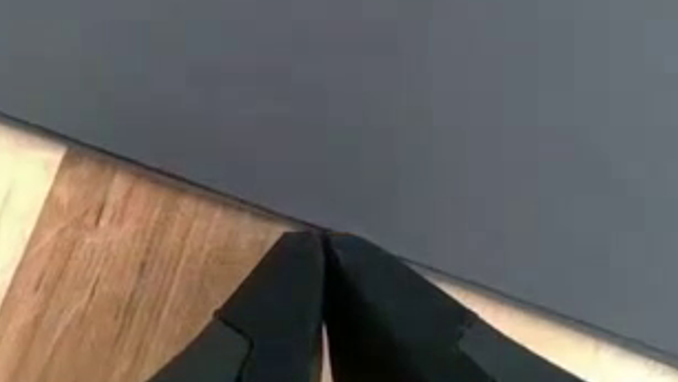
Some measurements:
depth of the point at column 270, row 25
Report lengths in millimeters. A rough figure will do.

Estimated at 99 mm.

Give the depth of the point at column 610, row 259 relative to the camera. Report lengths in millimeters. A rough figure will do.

Somewhere near 113 mm.

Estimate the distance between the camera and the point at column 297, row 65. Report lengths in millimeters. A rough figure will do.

Looks like 100 mm.

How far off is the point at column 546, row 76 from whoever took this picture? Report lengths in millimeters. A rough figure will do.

I'd estimate 110 mm.

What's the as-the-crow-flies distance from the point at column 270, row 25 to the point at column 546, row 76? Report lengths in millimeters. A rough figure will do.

About 42 mm, straight-line.

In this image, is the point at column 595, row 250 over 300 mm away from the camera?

no

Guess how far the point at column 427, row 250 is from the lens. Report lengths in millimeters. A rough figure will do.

That's 106 mm.

